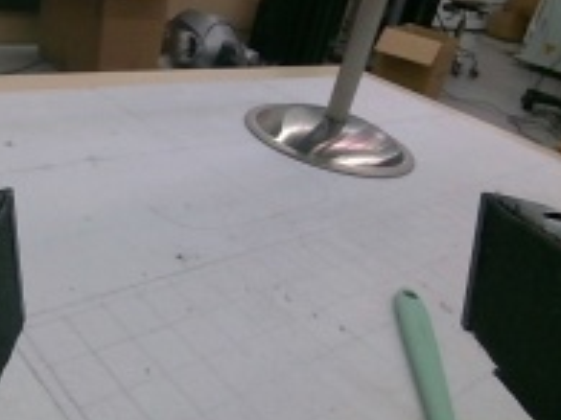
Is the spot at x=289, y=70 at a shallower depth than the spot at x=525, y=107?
yes

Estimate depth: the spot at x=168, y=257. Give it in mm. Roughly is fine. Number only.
326

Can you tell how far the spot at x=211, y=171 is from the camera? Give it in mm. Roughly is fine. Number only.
435

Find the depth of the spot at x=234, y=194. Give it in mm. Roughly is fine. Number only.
411

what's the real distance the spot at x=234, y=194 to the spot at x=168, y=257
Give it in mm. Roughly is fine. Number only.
96

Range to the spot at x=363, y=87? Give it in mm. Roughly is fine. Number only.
753

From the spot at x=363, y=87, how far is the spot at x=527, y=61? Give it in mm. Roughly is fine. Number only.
4071

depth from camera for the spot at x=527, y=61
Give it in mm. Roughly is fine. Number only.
4431

